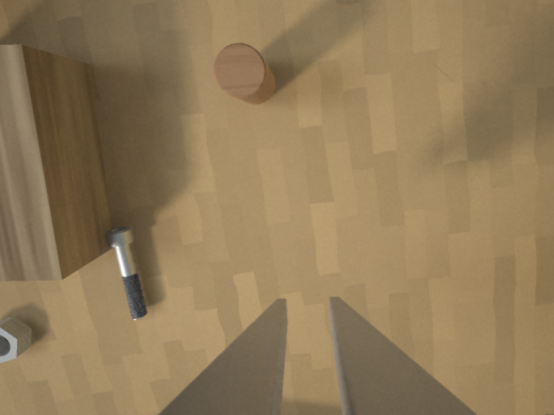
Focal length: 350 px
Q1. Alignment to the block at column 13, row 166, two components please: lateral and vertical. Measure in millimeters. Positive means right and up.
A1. [-112, 51]

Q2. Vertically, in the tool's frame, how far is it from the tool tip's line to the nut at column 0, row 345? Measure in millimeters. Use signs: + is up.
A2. -49

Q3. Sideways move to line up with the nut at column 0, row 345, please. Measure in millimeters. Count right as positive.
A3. -165

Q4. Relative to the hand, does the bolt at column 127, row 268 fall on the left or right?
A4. left

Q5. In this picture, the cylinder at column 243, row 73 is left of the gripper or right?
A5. left

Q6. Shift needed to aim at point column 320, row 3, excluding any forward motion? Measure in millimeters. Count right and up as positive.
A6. [7, 122]

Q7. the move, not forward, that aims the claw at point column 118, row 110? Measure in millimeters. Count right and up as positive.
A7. [-90, 74]

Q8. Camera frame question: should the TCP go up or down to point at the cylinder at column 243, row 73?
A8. up

